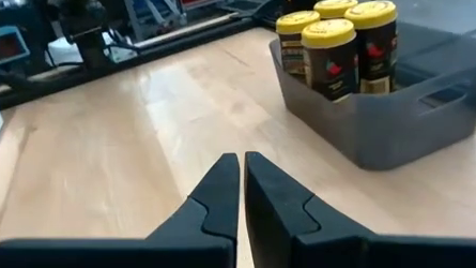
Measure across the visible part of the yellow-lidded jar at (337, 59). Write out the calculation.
Real span: about 5.0 cm
Edge pixels: (304, 63), (358, 58)
Span in the image = sqrt((358 - 304)^2 + (63 - 58)^2) = 54 px
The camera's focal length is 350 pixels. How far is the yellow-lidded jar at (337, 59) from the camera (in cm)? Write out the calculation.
Depth = focal length * real span / span in the image = 350 * 5.0 / 54 = 32.4 cm
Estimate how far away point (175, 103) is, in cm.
53.0
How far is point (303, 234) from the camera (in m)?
0.060
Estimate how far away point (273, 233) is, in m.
0.073
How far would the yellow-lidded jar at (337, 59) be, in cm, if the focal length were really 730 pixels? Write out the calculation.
Depth = focal length * real span / span in the image = 730 * 5.0 / 54 = 67.6 cm
